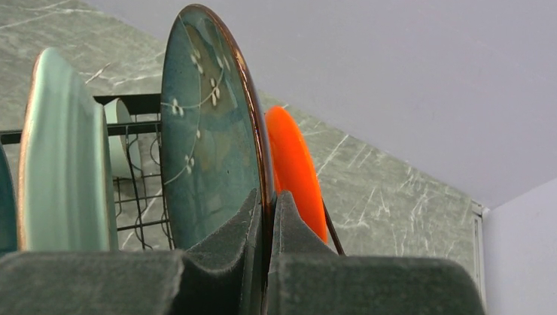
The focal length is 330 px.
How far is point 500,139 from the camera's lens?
61.3 cm

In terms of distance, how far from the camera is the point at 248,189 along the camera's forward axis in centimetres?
19.0

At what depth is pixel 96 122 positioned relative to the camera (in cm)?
16.1

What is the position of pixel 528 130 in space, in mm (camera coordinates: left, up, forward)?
(-456, 49, 580)

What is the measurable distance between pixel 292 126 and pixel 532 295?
0.607 meters

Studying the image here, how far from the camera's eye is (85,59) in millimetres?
622

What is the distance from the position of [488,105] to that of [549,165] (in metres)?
0.190

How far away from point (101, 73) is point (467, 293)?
70.4 cm

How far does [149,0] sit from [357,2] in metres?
0.409

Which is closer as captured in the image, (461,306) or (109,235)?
(461,306)

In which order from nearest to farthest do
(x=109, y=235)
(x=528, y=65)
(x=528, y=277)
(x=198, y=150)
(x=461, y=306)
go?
(x=461, y=306) < (x=109, y=235) < (x=198, y=150) < (x=528, y=65) < (x=528, y=277)

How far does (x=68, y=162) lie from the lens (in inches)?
5.10

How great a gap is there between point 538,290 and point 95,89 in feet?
2.833

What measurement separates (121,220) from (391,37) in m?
0.521

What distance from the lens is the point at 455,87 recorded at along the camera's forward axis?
1.870 feet

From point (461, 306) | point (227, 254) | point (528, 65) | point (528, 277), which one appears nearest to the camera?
point (461, 306)

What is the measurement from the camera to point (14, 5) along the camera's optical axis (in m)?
0.639

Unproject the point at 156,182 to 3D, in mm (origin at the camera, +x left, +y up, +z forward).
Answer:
(199, -40, 534)

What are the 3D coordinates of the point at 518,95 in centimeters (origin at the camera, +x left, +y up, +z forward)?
(-40.9, 10.6, 54.2)

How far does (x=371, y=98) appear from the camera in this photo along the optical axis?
64.4 cm

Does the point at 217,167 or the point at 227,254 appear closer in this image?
the point at 227,254

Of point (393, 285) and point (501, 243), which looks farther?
point (501, 243)

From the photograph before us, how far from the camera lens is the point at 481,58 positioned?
52.0 centimetres
